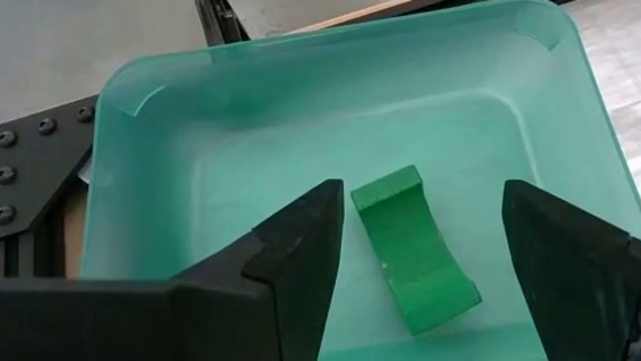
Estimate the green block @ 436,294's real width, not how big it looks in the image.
That'd be about 2.7 cm.
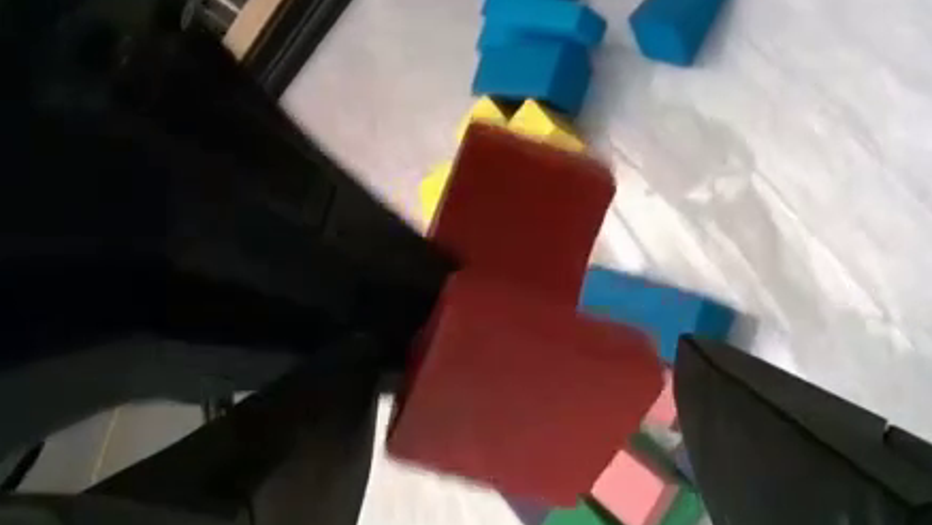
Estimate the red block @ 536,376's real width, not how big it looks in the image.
That'd be about 3.1 cm.
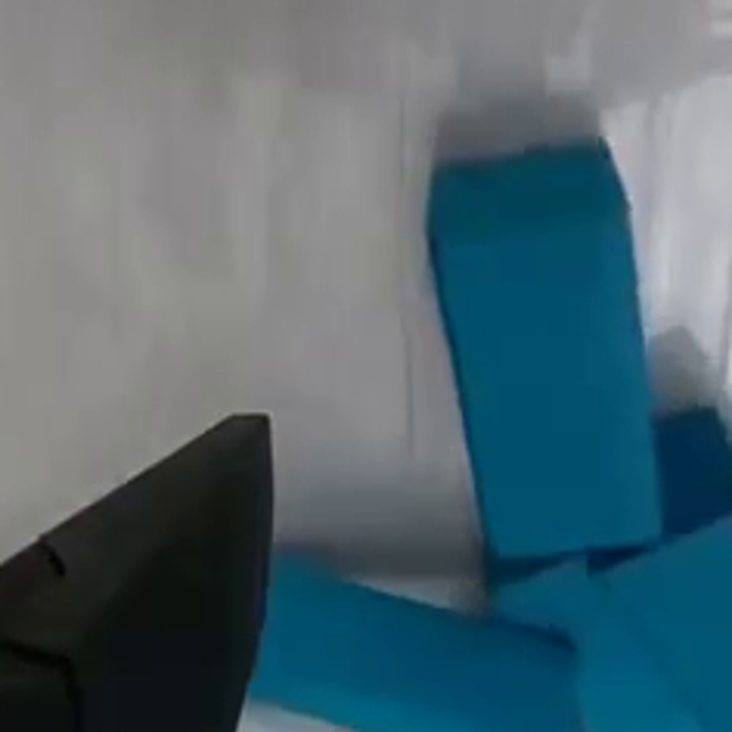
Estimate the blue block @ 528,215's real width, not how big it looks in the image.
That'd be about 2.8 cm.
